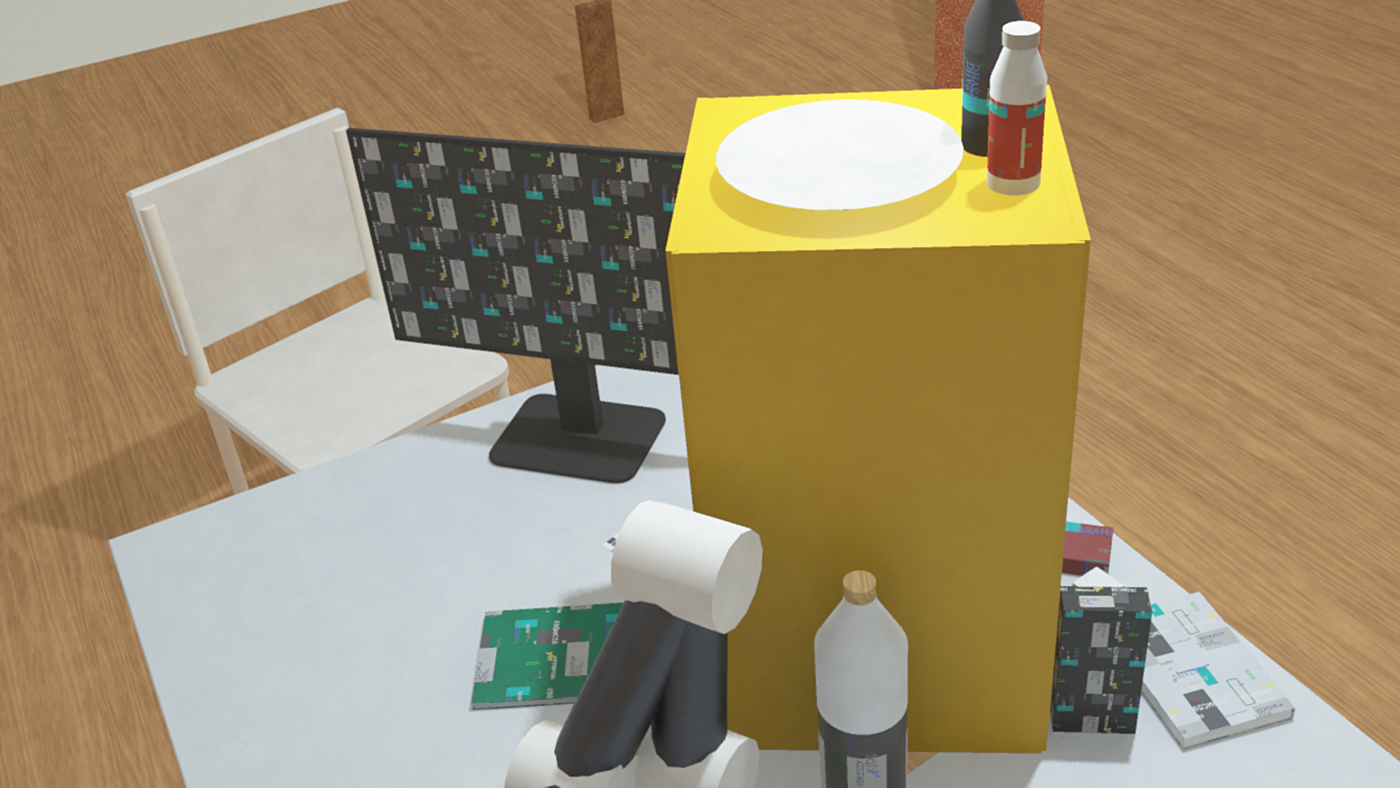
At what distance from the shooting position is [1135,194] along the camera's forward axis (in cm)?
390.6

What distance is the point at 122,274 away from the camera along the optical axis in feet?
13.069

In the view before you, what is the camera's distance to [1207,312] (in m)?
3.414

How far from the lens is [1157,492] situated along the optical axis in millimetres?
2902

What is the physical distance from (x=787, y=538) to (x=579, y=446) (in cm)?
69.0

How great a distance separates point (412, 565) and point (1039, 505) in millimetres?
871

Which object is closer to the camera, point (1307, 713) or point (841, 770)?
point (841, 770)

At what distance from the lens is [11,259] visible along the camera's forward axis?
410.7 cm

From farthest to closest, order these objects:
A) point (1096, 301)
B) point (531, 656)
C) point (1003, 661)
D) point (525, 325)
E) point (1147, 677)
point (1096, 301)
point (525, 325)
point (531, 656)
point (1147, 677)
point (1003, 661)

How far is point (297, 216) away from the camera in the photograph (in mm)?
2661

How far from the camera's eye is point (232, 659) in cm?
176.0

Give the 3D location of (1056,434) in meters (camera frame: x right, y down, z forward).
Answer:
(0.319, 0.036, 1.304)

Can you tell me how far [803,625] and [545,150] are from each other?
27.41 inches

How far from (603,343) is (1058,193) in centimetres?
82.2

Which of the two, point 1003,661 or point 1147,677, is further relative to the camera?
point 1147,677

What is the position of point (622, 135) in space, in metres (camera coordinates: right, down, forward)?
(-0.237, -0.792, 4.462)

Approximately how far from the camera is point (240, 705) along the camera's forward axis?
1697 mm
